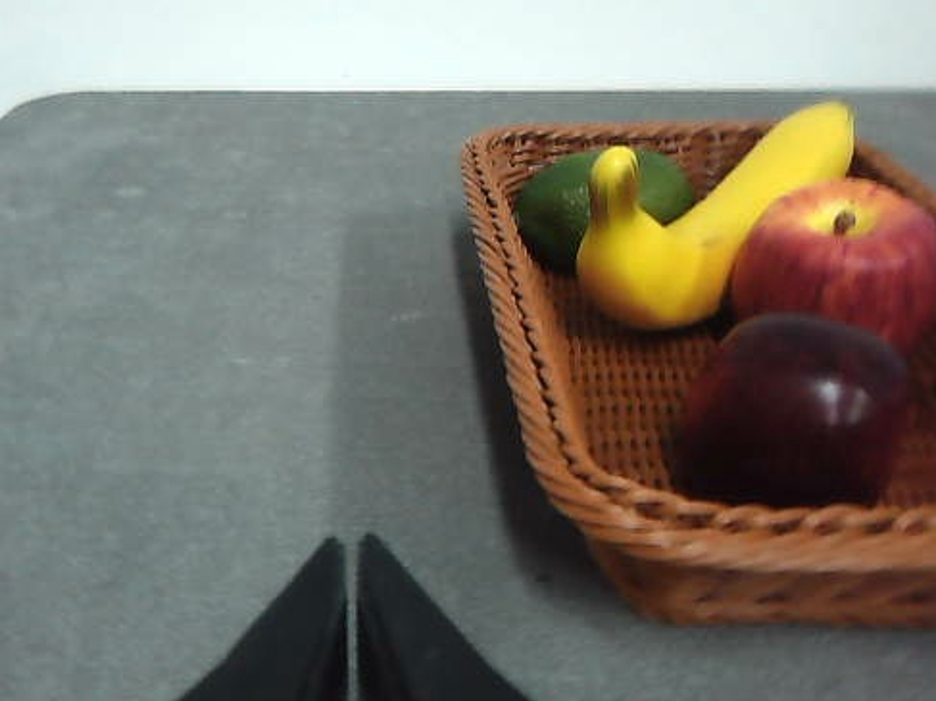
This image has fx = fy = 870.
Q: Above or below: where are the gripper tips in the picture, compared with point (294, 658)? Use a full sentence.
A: The gripper tips appear above point (294, 658) in the picture.
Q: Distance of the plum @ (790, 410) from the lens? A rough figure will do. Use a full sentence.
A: The distance from the camera to the plum @ (790, 410) is 25 cm.
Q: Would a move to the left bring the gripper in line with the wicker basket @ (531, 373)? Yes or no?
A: No
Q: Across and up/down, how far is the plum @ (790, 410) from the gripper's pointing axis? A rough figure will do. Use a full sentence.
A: The sideways and vertical offset from the gripper's axis to the plum @ (790, 410) is 12 cm to the right and 3 cm down.
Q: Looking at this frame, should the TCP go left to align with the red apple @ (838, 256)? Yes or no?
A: No
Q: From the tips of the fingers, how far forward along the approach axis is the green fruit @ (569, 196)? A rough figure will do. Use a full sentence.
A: Moving straight along its axis, the tool tip reaches the level of the green fruit @ (569, 196) after 29 cm.
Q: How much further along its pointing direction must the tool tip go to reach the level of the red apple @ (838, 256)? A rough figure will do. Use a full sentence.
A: Ignoring sideways offset, the red apple @ (838, 256) is ahead of the fingertips along the tool axis by 19 cm.
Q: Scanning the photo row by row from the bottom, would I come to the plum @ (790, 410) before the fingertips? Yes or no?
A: No.
